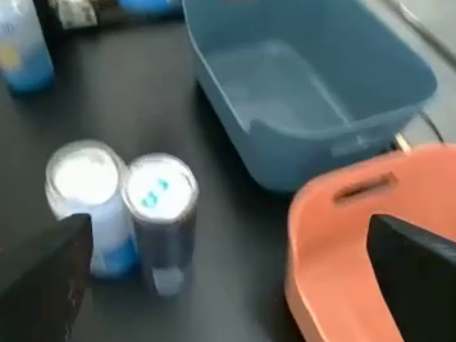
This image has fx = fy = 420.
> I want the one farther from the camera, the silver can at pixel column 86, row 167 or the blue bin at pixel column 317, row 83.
the blue bin
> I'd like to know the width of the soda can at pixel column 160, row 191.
approx. 1.7 in
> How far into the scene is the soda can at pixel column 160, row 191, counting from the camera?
approx. 11.4 in
